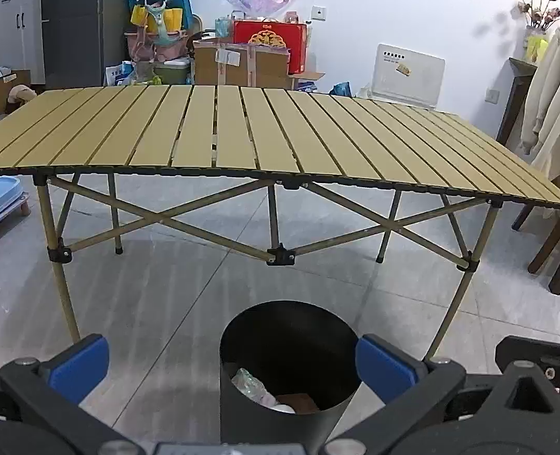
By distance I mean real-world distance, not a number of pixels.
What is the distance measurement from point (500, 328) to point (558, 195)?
54.5 centimetres

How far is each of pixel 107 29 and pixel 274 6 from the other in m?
1.06

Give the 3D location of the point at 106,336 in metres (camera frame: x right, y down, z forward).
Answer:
(-0.410, 0.261, 0.838)

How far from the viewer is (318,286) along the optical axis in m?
1.10

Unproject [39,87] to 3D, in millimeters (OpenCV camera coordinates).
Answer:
(-1855, -1143, 2497)

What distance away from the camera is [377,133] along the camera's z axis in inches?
29.30

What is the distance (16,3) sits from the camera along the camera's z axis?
2.19 meters

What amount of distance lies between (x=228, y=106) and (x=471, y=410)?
0.79m

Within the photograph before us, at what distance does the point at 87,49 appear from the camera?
6.758ft

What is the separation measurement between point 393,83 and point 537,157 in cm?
138.1

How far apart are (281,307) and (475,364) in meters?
0.64

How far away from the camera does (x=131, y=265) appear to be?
3.523 ft

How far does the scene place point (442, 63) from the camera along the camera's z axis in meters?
2.15

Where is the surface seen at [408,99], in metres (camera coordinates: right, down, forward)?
(0.840, -0.820, 2.319)

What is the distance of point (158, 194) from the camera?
57.05 inches

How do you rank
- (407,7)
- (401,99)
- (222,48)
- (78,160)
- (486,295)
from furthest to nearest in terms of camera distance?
(401,99) → (407,7) → (222,48) → (486,295) → (78,160)

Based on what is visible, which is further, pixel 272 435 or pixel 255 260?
pixel 255 260

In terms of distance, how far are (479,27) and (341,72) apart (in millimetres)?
980

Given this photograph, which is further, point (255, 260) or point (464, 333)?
point (255, 260)

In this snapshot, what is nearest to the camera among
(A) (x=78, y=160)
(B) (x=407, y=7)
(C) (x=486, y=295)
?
(A) (x=78, y=160)

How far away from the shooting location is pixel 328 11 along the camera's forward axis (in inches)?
85.55

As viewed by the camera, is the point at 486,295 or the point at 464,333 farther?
the point at 486,295

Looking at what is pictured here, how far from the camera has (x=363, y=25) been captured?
2.17 meters
